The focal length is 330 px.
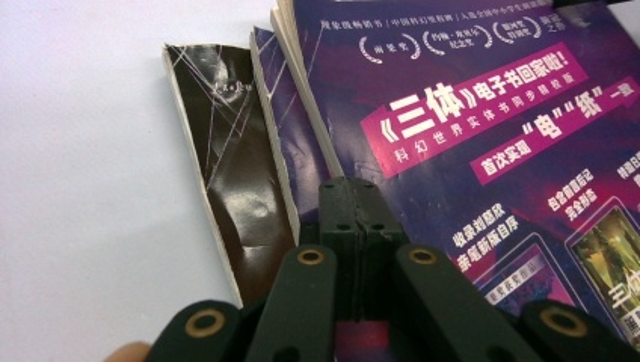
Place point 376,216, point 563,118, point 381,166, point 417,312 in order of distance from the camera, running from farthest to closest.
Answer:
point 563,118, point 381,166, point 376,216, point 417,312

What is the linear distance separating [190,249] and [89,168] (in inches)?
1.85

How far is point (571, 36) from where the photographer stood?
181mm

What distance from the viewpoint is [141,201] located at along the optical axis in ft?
0.378

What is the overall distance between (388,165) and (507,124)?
66mm

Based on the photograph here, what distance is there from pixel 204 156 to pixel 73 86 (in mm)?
63

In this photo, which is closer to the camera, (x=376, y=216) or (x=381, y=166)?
(x=376, y=216)

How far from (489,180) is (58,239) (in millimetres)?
148

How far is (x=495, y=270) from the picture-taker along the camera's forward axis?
0.102m

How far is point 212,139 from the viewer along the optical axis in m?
0.119

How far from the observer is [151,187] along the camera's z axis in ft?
0.387

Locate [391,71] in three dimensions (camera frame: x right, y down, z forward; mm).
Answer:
(28, -42, 127)

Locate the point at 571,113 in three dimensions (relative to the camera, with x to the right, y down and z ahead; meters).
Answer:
(0.122, -0.033, 0.157)

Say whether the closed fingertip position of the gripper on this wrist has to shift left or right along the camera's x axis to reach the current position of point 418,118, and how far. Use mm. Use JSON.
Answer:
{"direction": "right", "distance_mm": 27}

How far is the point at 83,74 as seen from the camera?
12.9 cm

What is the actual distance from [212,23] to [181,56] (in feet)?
0.130

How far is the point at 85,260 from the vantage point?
0.104 metres

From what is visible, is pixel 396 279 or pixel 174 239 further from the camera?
pixel 174 239

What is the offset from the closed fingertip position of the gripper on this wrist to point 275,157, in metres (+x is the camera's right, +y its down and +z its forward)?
(-0.026, -0.016, 0.005)

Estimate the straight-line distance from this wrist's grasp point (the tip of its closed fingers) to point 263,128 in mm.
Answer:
45

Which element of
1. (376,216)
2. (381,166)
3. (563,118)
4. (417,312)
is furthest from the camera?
(563,118)

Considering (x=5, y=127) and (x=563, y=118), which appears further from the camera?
(x=563, y=118)

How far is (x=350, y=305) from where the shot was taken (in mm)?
77

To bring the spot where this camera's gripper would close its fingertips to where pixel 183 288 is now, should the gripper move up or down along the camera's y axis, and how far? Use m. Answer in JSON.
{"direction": "down", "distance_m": 0.028}

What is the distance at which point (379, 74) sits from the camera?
124mm

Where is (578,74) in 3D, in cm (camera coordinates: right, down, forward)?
(13.6, -5.6, 17.0)
